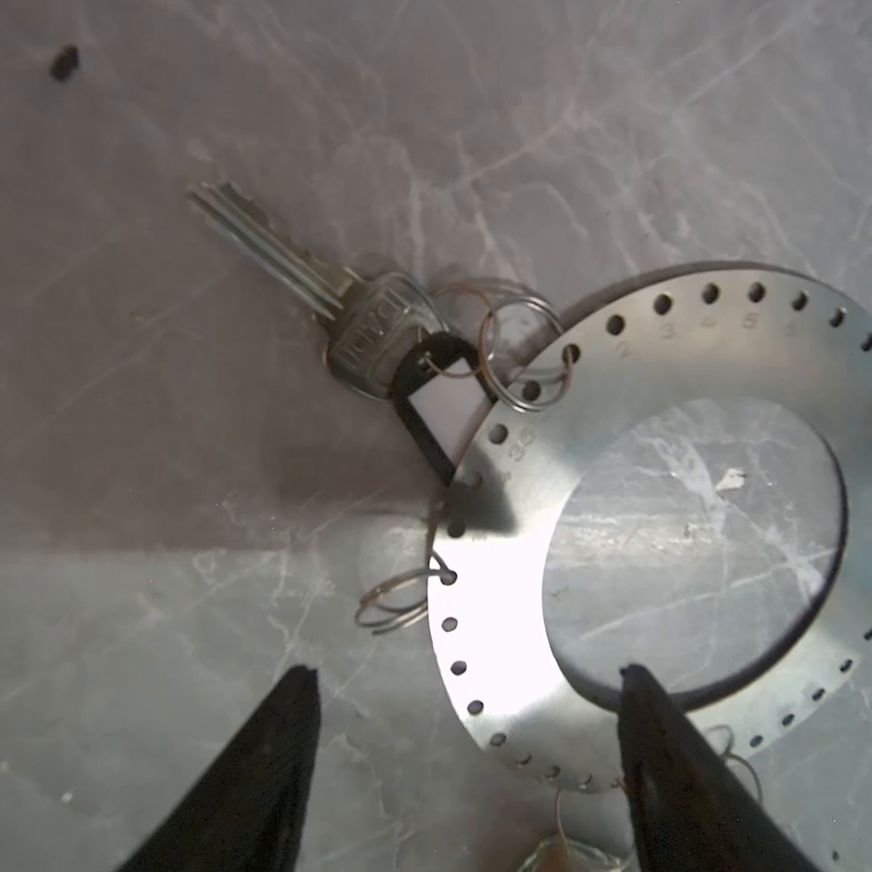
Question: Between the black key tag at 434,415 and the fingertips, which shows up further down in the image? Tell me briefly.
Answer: The fingertips are further down in the image.

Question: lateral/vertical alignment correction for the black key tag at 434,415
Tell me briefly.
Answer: 0.7cm left and 3.3cm up in the gripper's own frame.

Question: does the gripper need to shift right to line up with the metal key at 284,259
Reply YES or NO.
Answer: NO

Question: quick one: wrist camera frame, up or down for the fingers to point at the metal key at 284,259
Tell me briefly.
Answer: Move up in the image.

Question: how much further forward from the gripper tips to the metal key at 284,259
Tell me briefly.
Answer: 4.3cm or so.

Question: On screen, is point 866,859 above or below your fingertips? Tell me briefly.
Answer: Point 866,859 appears below the fingertips in the image.

